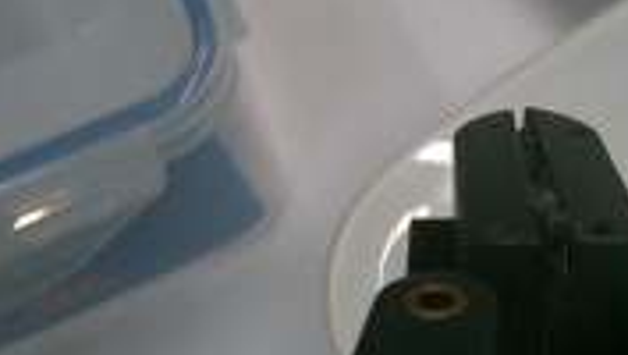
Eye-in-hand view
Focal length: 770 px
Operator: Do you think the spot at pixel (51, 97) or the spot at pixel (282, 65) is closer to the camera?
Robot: The spot at pixel (51, 97)
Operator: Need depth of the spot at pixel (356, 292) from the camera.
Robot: Approximately 191 mm
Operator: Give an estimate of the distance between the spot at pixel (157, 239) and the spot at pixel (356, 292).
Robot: Approximately 48 mm
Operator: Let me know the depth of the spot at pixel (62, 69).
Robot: Approximately 161 mm
